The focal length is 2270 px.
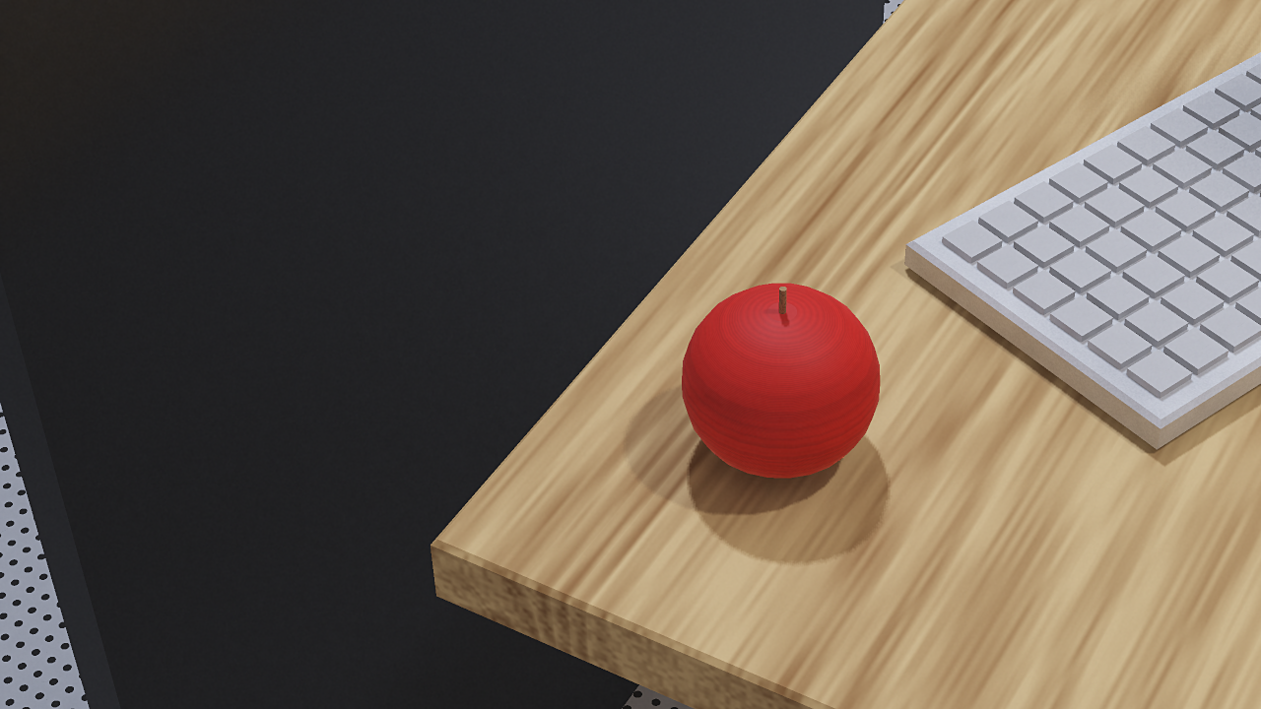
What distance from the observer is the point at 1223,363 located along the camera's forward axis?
808mm

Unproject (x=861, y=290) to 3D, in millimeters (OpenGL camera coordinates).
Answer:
(88, 25, -864)

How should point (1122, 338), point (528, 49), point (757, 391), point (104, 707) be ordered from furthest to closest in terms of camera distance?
point (528, 49) > point (104, 707) > point (1122, 338) > point (757, 391)

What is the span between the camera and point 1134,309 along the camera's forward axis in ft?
2.72

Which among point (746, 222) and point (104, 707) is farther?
point (104, 707)

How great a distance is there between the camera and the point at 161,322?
887 mm

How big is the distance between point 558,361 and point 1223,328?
478 mm

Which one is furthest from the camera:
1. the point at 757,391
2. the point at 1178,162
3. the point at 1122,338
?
the point at 1178,162

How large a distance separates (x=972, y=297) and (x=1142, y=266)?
64 mm

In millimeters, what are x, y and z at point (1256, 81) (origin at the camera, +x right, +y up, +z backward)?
(258, 112, -933)

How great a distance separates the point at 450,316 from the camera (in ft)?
3.60

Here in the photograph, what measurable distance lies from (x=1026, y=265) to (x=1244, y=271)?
0.08 metres

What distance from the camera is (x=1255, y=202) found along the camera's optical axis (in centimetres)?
87.1

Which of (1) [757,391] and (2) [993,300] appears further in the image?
(2) [993,300]

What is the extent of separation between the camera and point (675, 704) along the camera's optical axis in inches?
58.65

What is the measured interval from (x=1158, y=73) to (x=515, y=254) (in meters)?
0.34

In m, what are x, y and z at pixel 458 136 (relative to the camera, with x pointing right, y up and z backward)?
(-0.079, 0.101, -1.046)

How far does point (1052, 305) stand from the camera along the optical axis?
2.724 ft

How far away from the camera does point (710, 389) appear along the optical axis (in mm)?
759

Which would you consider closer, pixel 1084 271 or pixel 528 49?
pixel 1084 271

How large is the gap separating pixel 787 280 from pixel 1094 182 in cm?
12.7

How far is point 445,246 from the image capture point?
1.07m

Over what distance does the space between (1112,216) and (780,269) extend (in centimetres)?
12.8
